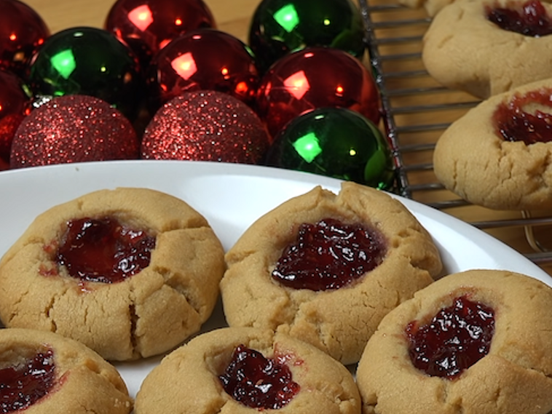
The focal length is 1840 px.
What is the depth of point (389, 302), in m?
0.470
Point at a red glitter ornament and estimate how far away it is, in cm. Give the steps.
Location: (72, 134)
Opposite edges: (13, 139), (132, 127)
Apparent size = √((132 − 13)² + (139 − 127)²) = 120 px
Actual size ≈ 3.5 cm
Depth = focal length × actual size ÷ apparent size = 1840 × 3.5 ÷ 120 = 53.7 cm
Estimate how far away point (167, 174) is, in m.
0.522
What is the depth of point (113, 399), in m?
0.453
